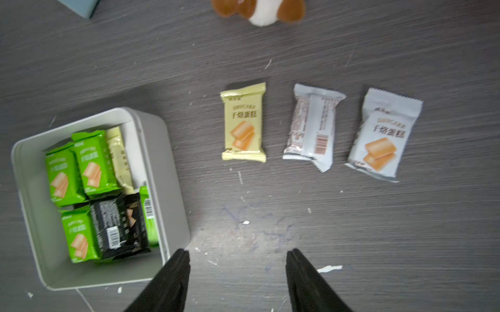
Which way should the gripper move sideways to line up with the pale yellow packet, left or right?
=> Left.
As seen in the picture, which way should the gripper move horizontally to close the gap between itself and the box at (162, 167)?
=> Left.
